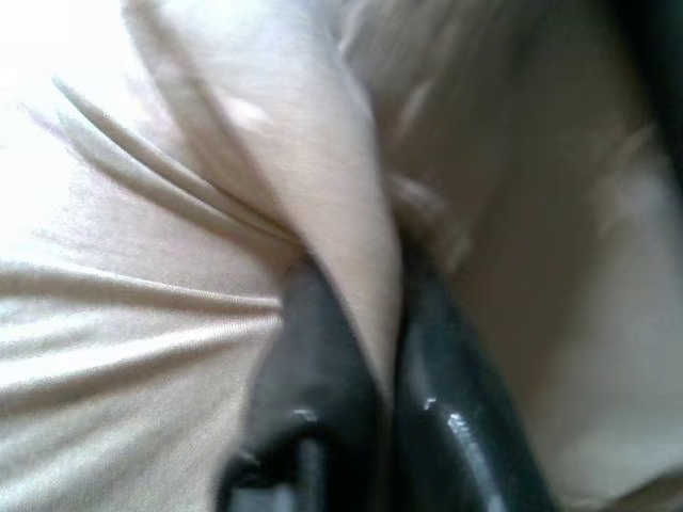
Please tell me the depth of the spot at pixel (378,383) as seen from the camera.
0.057 meters
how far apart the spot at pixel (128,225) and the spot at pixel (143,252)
0.007 meters
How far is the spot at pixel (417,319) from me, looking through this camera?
0.060 meters
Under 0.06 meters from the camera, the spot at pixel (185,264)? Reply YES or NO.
NO
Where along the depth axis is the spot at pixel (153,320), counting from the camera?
0.087 meters
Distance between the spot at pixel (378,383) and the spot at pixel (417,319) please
0.010 meters
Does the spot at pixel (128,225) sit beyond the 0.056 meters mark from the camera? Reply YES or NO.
YES
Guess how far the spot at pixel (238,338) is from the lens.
0.089 meters
